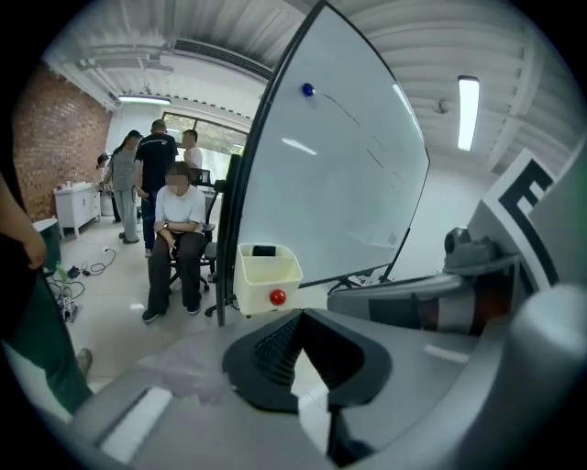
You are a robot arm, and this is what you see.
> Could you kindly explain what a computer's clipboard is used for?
It temporarily holds copied or cut content so that it can be pasted somewhere else.
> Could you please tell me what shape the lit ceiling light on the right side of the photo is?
It is a long, narrow rectangle.
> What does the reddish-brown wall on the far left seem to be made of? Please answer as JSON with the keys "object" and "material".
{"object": "wall", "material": "brick"}
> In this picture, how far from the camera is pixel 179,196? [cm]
Approx. 90.1 cm
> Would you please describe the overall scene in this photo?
This is a wide, fisheye-style view of a bright indoor room with a large whiteboard in the middle and black gripper jaws in the foreground. Several people are in the background on the left, one of them seated on a chair and others standing. There is also a brick wall on the far left and a pale floor with some cables on it.
